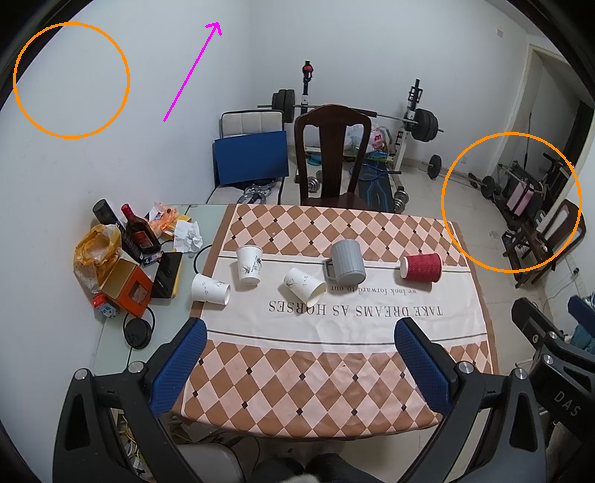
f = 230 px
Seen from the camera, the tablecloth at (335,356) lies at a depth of 19.6 inches.
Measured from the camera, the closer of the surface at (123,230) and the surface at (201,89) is the surface at (123,230).
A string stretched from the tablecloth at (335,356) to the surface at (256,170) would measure 47.0 inches.
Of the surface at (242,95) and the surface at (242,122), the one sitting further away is the surface at (242,95).
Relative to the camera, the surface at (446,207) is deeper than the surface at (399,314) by 56.4 inches.
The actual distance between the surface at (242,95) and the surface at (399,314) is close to 75.6 inches.
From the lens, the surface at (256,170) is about 53.0 inches away.
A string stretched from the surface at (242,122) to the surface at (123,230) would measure 41.7 inches.
